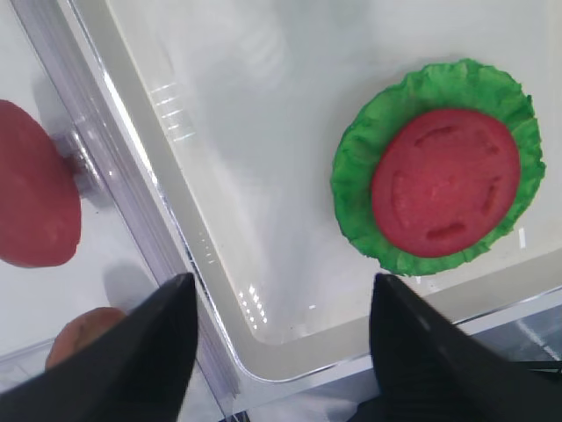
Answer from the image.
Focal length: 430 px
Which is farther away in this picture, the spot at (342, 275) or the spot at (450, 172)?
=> spot at (342, 275)
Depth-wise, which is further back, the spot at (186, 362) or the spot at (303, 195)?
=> spot at (303, 195)
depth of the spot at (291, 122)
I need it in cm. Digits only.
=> 24.4
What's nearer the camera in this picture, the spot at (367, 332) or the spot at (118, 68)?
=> spot at (118, 68)
